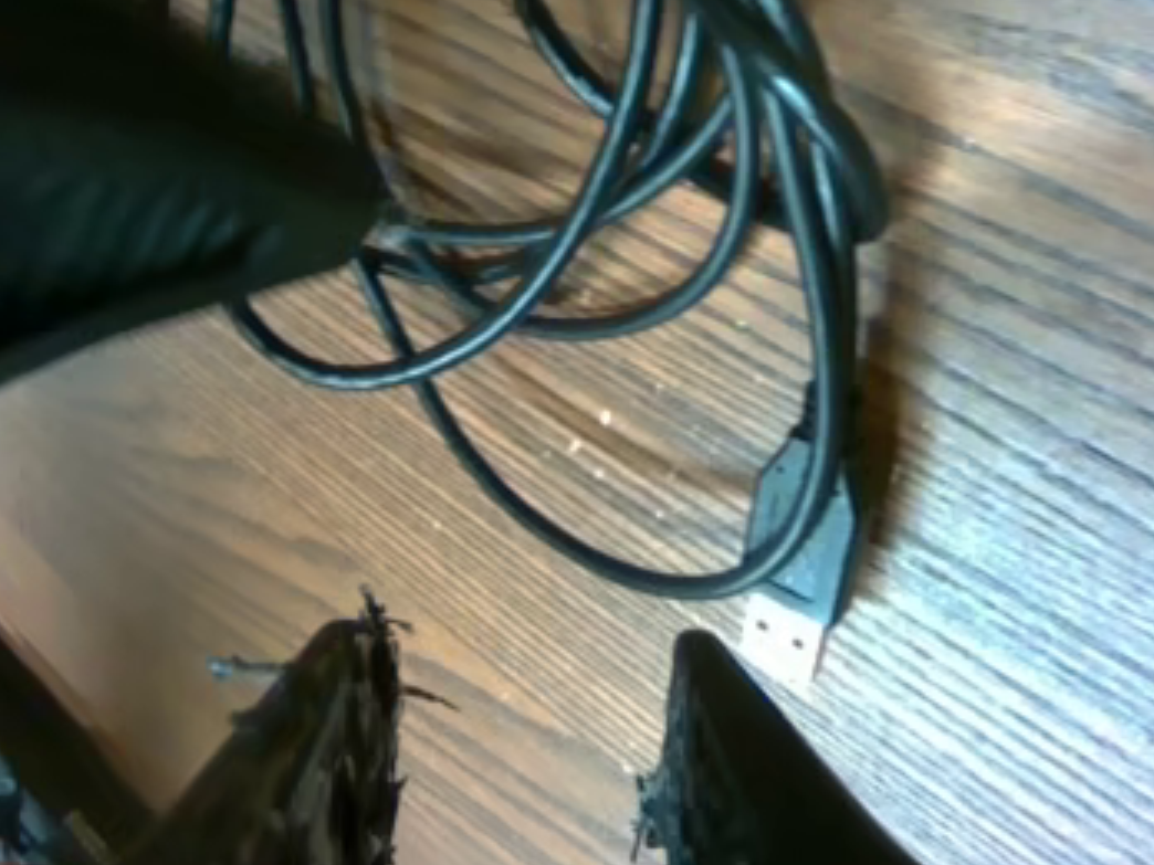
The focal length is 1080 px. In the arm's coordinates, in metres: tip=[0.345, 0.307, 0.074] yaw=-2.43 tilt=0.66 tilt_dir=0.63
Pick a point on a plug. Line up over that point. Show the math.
Plug: pixel (797, 604)
Where the gripper would land: (856, 396)
Gap right in the image ≈ -0.006 m
Gap up in the image ≈ -0.038 m
Image right, in the arm's axes = (cos(yaw), sin(yaw)) = (cos(-2.43), sin(-2.43)) = (-0.757, -0.653)
Image up, in the arm's axes = (-sin(yaw), cos(yaw)) = (0.653, -0.757)
Move = gap right × image right + gap up × image up = -0.006 × (-0.757, -0.653) + (-0.038) × (0.653, -0.757) = (-0.020, 0.033) m
Target = tip + move = (0.345, 0.307) + (-0.020, 0.033) = (0.325, 0.340) m
Length of the move = √((-0.020)² + 0.033²) = 0.039 m
Lined up already (within 0.02 m)? 0.039 ≥ 0.02, so no
